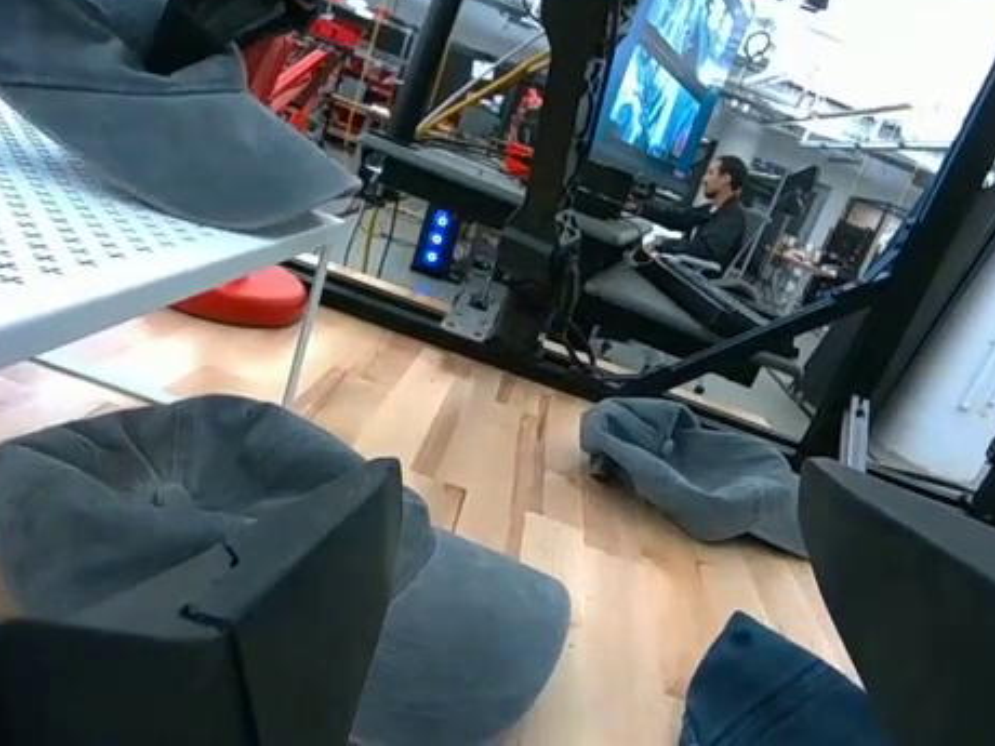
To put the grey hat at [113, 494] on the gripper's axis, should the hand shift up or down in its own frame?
down
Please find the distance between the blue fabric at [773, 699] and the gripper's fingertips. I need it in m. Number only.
0.264
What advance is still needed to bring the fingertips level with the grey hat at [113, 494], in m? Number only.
0.169
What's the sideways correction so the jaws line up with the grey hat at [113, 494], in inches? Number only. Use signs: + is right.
-7.8
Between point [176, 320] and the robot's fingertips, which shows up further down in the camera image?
the robot's fingertips
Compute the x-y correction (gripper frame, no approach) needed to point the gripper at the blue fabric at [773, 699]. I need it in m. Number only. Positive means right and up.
[0.095, -0.196]
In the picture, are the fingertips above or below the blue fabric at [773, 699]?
above
